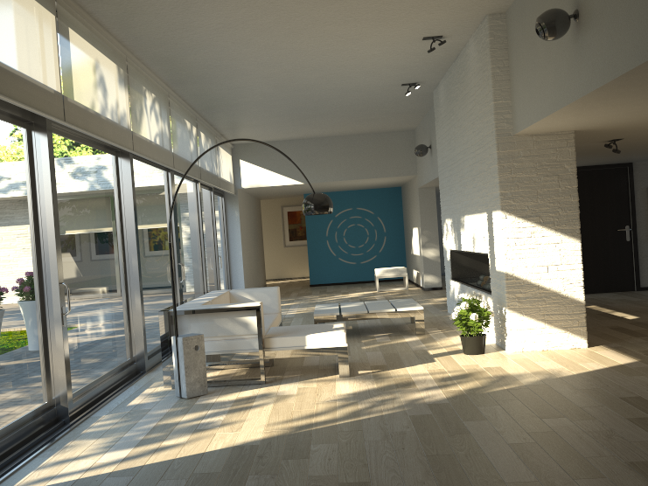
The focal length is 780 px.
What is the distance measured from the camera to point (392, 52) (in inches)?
326

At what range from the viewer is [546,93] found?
5955 mm

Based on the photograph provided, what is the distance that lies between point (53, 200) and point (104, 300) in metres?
1.40

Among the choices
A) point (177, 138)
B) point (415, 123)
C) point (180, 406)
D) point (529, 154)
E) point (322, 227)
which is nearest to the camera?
point (180, 406)

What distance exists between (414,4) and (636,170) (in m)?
6.82

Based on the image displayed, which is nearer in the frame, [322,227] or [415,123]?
[415,123]

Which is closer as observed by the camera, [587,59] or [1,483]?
[1,483]

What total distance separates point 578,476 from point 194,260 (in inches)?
294

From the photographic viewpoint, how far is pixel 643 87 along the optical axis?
16.4 ft

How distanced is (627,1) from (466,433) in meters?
2.53

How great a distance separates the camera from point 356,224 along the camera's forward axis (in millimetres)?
18260

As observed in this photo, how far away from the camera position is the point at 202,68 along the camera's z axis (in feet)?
27.1

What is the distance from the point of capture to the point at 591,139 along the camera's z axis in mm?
8019

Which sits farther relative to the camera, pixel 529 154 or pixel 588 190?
pixel 588 190

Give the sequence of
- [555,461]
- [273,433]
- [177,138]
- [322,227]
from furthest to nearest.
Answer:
[322,227] > [177,138] > [273,433] > [555,461]

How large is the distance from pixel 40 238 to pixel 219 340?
1.76 metres

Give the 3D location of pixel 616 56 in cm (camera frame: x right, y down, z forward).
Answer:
(166, -106, 454)

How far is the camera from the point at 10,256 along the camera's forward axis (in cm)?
485

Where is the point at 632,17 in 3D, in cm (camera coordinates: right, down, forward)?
(164, -121, 427)

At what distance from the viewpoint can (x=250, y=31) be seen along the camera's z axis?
698cm

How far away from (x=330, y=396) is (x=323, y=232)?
12685 mm

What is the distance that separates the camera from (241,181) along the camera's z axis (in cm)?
1484

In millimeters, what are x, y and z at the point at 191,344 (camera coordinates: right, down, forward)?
(-1016, 783, 5901)
